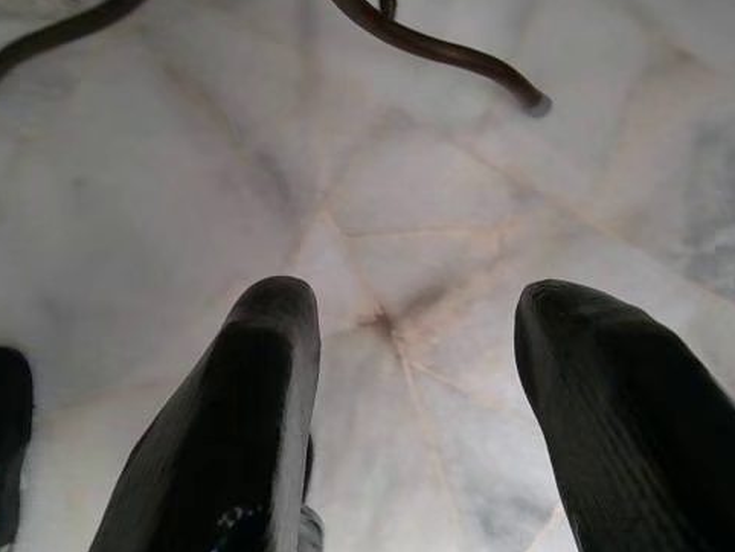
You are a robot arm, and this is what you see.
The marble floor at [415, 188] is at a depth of 68.7 cm.
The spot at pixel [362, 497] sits 63.4 cm from the camera.
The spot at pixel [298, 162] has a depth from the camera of 67.5 cm.
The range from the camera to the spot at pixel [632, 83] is 76.6 cm.
